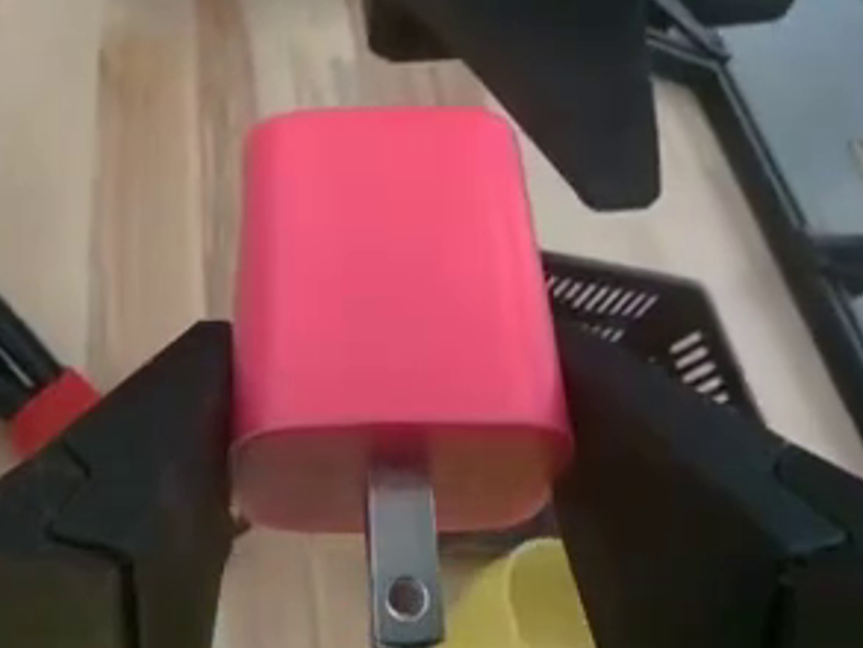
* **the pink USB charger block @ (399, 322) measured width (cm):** 3.1
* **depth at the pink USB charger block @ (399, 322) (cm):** 9.1
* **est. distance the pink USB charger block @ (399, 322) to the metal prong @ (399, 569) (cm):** 2.2
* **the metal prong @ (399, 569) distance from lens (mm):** 86
